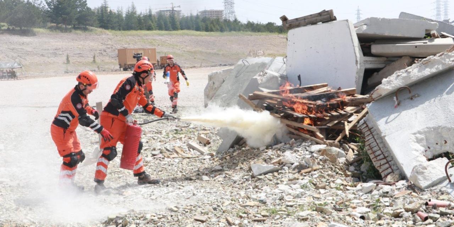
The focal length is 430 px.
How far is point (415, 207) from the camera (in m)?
4.699
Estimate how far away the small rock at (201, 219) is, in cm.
487.9
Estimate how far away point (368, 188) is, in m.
5.504
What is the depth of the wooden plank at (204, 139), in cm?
930.5
